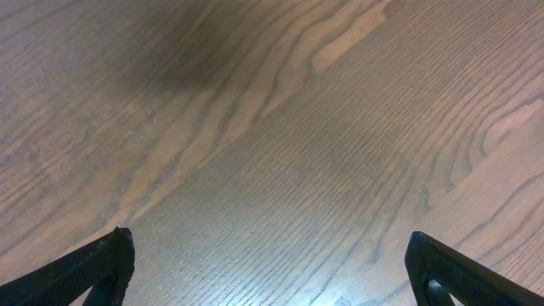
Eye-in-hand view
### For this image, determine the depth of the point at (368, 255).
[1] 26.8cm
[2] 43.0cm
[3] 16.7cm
[1] 26.8cm

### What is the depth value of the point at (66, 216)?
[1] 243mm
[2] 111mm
[1] 243mm

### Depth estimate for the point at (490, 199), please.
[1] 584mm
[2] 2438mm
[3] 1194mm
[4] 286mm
[4] 286mm

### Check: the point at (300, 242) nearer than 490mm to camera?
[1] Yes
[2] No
[1] Yes

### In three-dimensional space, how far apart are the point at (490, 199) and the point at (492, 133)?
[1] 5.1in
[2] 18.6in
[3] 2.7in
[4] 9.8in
[3] 2.7in

